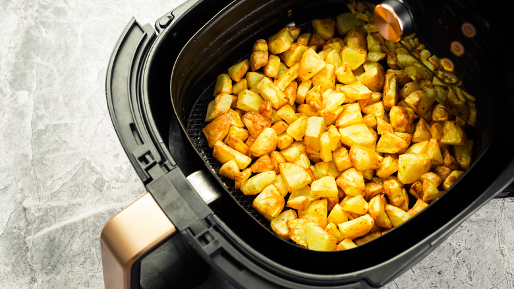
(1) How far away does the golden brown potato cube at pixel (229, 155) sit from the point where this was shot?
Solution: 45.6 centimeters.
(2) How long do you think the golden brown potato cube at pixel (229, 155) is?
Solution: 3.0 centimeters.
